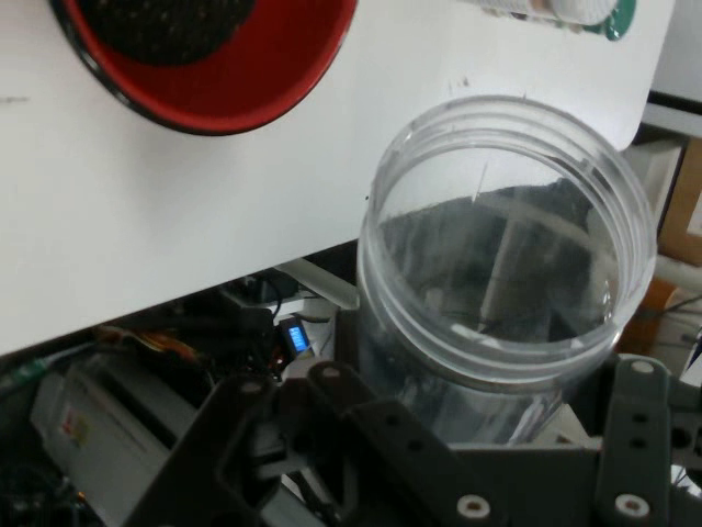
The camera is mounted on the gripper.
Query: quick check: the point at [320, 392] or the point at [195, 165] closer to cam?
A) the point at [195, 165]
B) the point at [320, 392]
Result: B)
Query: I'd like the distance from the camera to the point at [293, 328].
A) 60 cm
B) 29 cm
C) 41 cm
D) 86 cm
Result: D)
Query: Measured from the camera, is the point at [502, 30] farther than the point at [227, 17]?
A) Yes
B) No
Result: A)
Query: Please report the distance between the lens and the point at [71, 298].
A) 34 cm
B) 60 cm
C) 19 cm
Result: A)
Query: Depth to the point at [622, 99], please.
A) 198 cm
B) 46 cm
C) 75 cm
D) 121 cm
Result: C)
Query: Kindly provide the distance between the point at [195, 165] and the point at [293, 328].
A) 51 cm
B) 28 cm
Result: A)
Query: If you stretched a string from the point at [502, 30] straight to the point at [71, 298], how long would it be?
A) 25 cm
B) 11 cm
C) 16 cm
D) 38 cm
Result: D)
